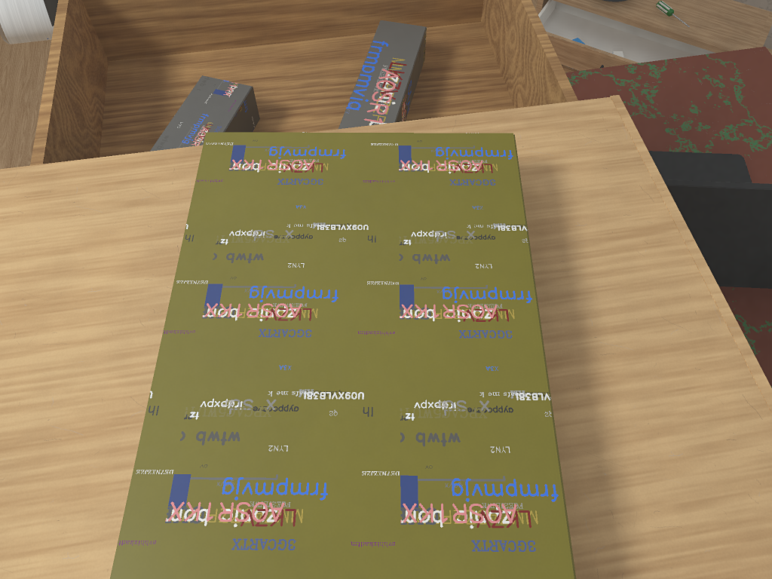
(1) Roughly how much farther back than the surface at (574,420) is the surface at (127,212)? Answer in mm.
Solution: 66
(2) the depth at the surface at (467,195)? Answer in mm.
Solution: 333
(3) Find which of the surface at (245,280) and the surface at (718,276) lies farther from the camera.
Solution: surface at (718,276)
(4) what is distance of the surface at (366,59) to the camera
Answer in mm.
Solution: 553
